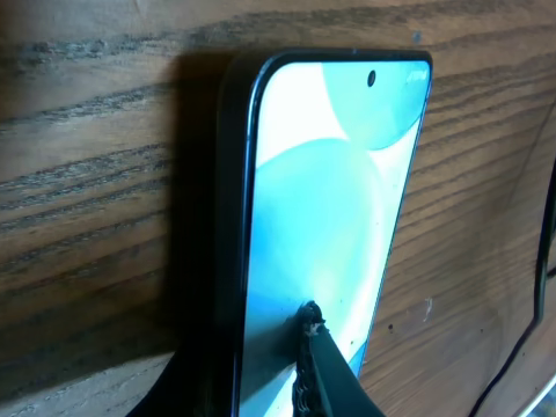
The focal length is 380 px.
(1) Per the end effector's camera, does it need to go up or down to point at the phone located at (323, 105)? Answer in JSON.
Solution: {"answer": "up"}
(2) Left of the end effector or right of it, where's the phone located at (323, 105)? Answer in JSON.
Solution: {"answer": "right"}
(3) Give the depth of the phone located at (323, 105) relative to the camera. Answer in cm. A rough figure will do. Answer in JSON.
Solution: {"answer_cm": 8}
